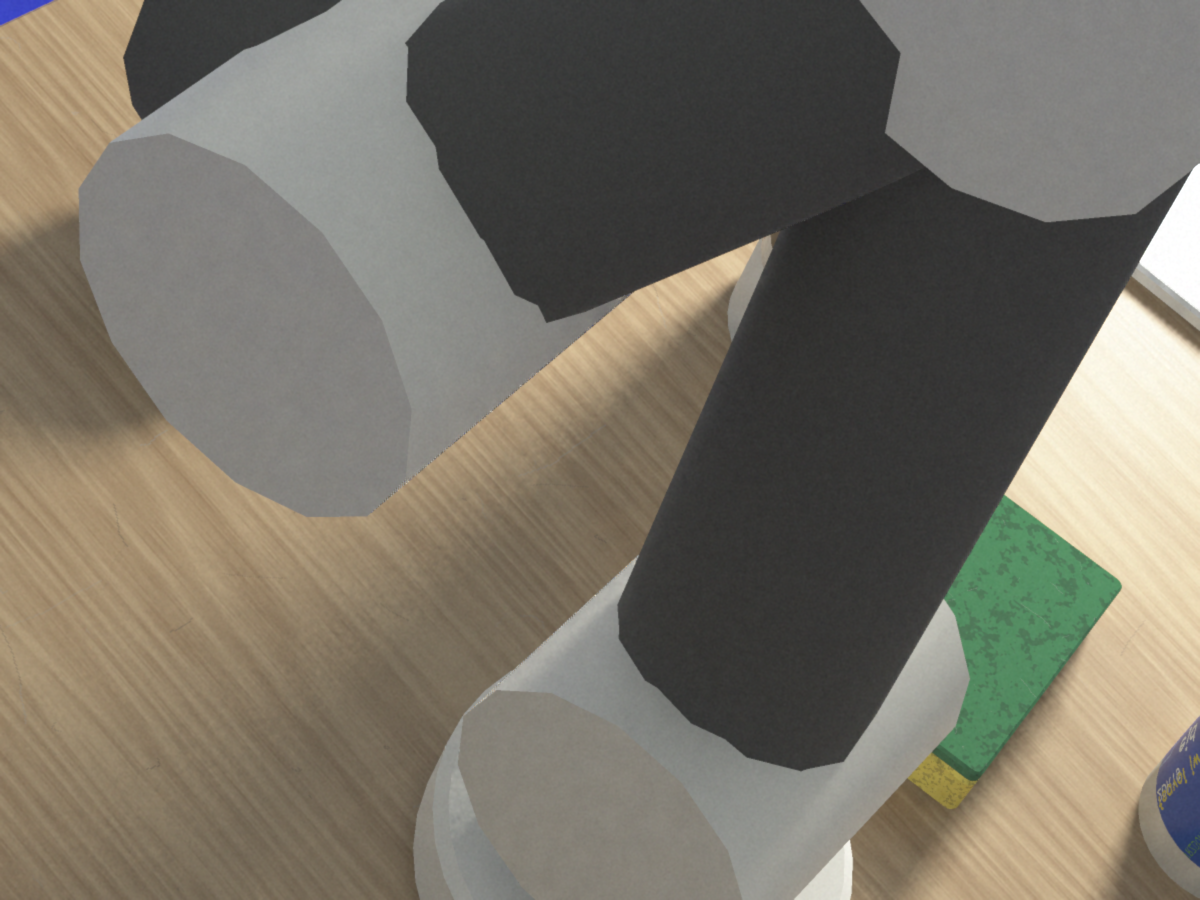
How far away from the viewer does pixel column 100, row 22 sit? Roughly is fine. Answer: 117 centimetres
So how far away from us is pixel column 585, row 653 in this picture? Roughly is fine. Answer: 90 centimetres
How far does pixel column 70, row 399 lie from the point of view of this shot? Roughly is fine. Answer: 107 centimetres
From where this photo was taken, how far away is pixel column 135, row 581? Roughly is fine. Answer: 104 centimetres
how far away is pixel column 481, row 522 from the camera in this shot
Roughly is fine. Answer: 109 centimetres
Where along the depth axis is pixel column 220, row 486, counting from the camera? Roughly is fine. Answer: 107 centimetres
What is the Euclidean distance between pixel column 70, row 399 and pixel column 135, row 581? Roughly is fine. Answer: 7 centimetres
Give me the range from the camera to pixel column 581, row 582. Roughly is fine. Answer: 109 centimetres
